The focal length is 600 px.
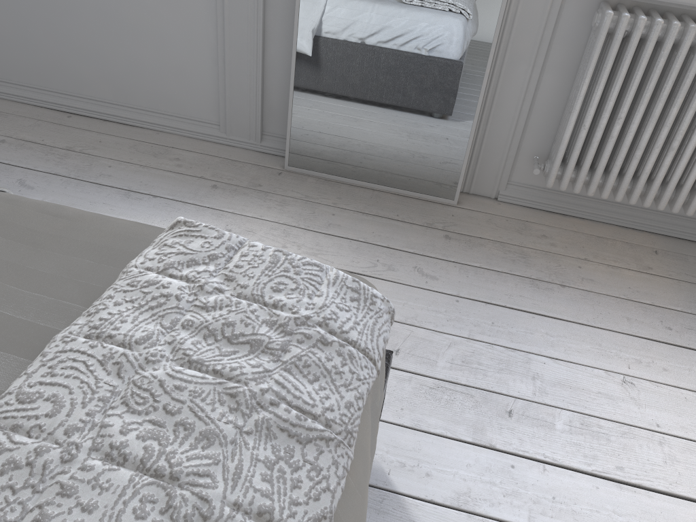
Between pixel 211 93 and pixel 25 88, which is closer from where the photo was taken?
pixel 211 93

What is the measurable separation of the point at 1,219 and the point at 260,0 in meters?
1.38

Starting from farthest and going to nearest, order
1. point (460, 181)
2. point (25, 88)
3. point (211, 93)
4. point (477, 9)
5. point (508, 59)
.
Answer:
1. point (25, 88)
2. point (211, 93)
3. point (460, 181)
4. point (508, 59)
5. point (477, 9)

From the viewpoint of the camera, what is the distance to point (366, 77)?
2066 mm

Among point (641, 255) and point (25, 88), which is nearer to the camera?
point (641, 255)

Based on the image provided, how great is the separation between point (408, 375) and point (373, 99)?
1.02 meters

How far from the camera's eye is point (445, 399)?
4.88 feet

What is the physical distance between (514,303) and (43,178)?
1.64 meters

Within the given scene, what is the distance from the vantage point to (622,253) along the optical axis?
2087 mm

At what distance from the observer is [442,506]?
1265mm

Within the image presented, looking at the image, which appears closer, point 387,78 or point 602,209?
point 387,78

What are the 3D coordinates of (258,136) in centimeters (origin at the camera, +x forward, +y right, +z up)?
(238, -35, 48)

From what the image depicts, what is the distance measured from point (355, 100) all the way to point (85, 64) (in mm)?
1130

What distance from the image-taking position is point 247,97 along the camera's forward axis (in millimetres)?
2302

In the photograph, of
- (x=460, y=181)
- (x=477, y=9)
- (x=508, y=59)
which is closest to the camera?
(x=477, y=9)

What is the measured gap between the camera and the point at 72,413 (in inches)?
24.9

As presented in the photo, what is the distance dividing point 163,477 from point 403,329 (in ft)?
3.71

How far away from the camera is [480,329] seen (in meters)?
1.70

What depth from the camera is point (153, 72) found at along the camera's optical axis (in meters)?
2.35

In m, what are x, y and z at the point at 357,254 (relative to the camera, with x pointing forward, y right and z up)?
(1.93, 0.03, 0.01)

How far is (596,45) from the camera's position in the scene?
1817mm

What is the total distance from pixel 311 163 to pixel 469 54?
2.27 feet

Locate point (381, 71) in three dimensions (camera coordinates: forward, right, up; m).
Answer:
(2.04, 0.11, 0.64)
